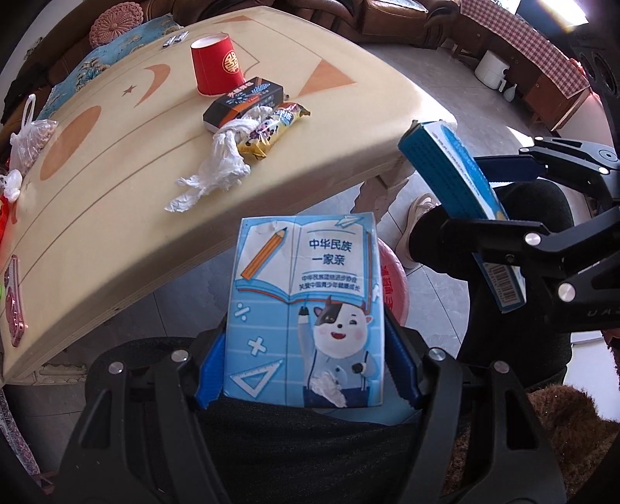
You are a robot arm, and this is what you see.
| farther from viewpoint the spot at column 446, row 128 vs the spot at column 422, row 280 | spot at column 422, row 280 |
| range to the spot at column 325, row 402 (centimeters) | 7.3 |
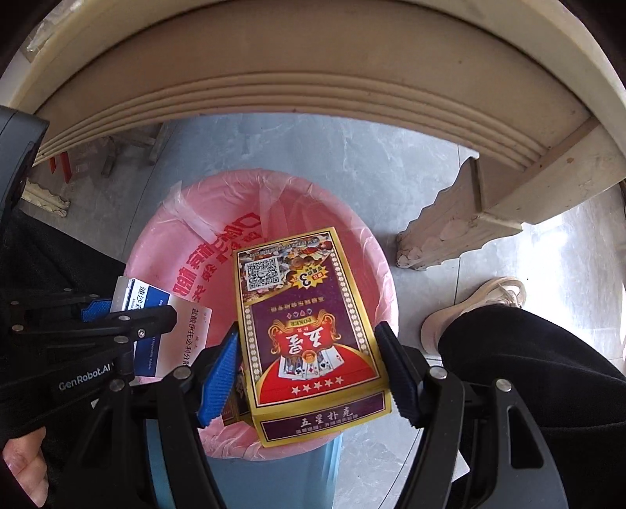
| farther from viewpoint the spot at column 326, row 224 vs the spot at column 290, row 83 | spot at column 326, row 224 |
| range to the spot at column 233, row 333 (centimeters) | 10.2 |
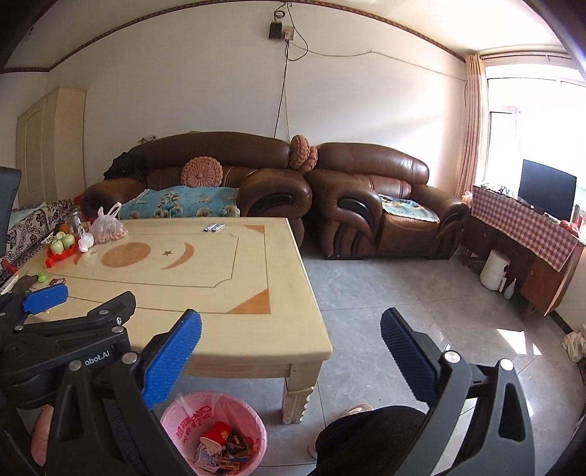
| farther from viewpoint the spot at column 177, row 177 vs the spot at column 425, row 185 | spot at column 425, row 185 |
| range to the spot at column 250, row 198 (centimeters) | 141.9 |
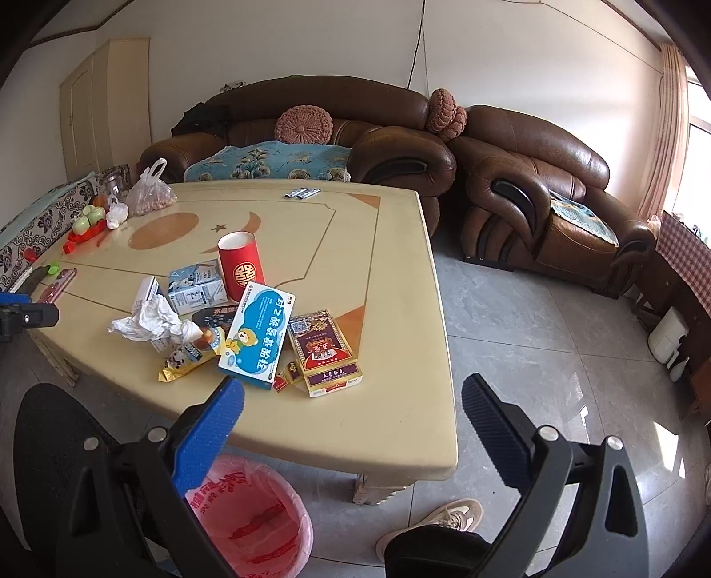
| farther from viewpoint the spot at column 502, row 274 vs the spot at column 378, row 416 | spot at column 502, row 274 |
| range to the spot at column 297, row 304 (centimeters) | 38.0 |
